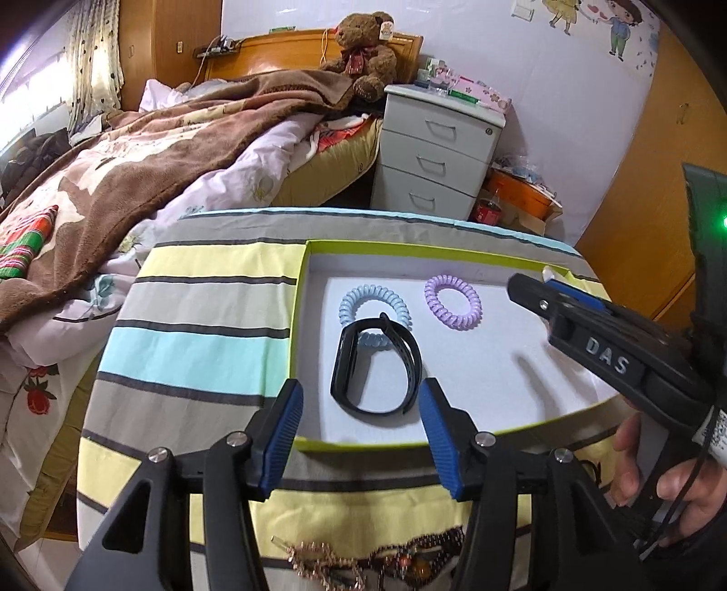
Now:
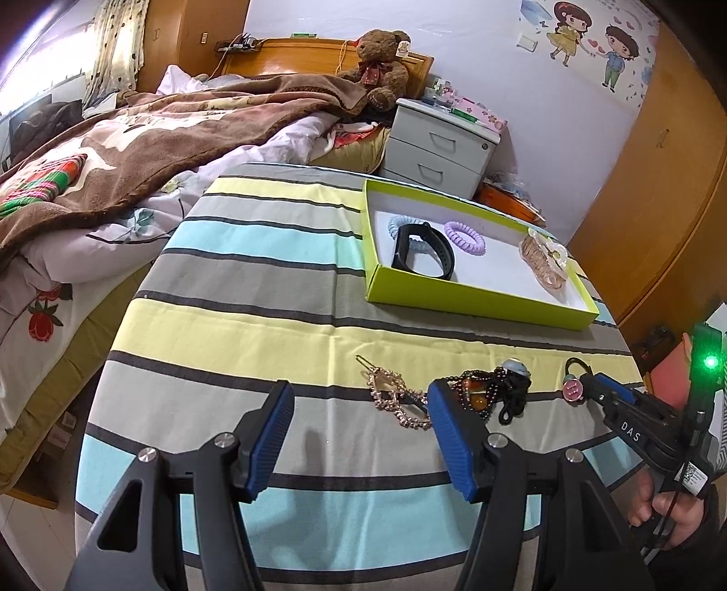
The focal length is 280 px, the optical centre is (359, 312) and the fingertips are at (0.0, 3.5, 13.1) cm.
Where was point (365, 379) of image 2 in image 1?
[286, 554]
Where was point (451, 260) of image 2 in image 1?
[416, 374]
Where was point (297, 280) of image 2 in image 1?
[217, 423]
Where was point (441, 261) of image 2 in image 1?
[407, 367]
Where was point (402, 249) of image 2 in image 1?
[344, 369]
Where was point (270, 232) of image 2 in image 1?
[192, 343]
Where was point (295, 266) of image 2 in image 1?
[216, 399]
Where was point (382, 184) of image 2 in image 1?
[332, 243]
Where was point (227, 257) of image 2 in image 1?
[149, 387]
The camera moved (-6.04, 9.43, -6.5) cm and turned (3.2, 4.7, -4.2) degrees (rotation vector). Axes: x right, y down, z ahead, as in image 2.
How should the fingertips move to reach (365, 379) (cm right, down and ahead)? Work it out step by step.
In image 1: (286, 554)
Lens distortion: too large to triangulate
Depth ≈ 16.4 cm
Right of the camera = (x − centre x) × depth ÷ focal length = (365 − 359) × 16.4 ÷ 280 = 0.4 cm
Down from the camera = (y − centre y) × depth ÷ focal length = (379 − 312) × 16.4 ÷ 280 = 3.9 cm
Offset = (right, down, depth) − fingertips = (0.4, 3.9, 16.4) − (0.0, 3.5, 13.1) = (0.4, 0.4, 3.3) cm
Between the fingers? no
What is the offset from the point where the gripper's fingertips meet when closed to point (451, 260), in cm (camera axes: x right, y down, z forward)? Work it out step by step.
In image 1: (416, 374)
Lens distortion: small
Corrected for the turn = (416, 374) rotated by (-3.2, -4.7, 4.2) degrees = (388, 393)
Disparity in y = 393 − 260 = 133 px
Pixels from centre = 393 − 312 = 81 px
Depth = (focal length × move down − pixels from centre × move ahead) ÷ disparity = (280 × 9.43 − 81 × (-6.5)) ÷ 133 = (2640.4 − (-526.5)) ÷ 133 = 3166.9 ÷ 133 = 23.8 cm
Right of the camera ≈ 8.2 cm
Down from the camera ≈ -4.7 cm
Offset = (right, down, depth) − fingertips = (8.2, -4.7, 23.8) − (0.0, 3.5, 13.1) = (8.2, -8.2, 10.7) cm
Between the fingers? no
